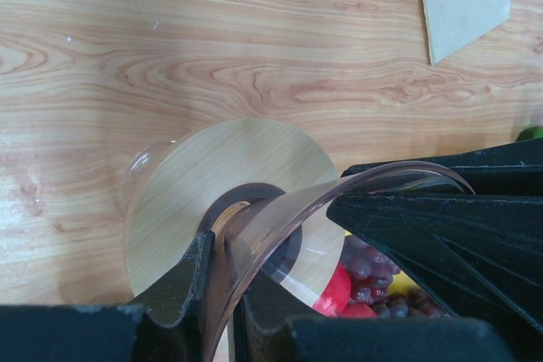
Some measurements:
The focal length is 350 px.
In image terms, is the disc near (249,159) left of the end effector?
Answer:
nope
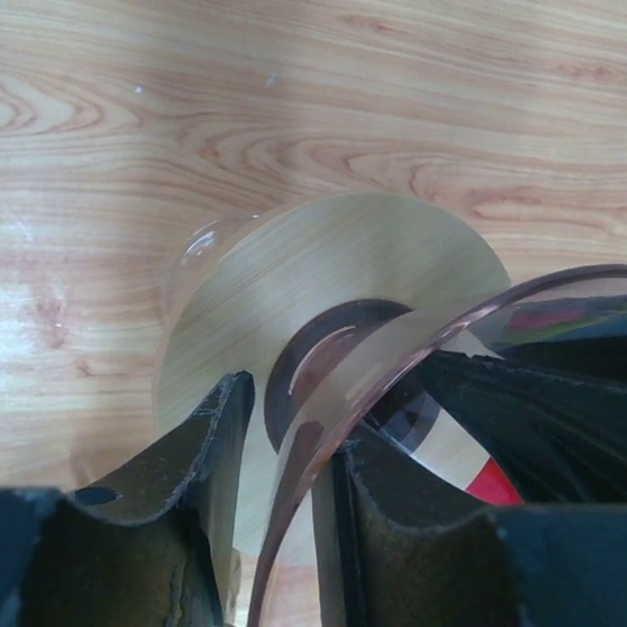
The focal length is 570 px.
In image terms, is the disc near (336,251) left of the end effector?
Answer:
nope
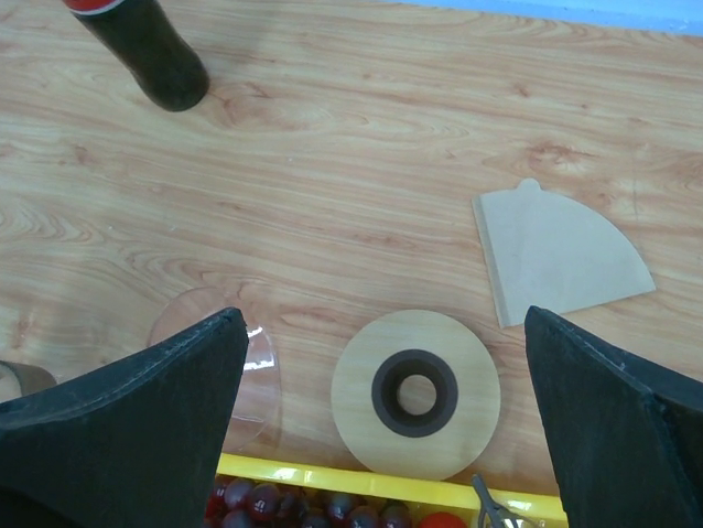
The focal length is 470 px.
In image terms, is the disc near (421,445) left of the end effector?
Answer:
nope
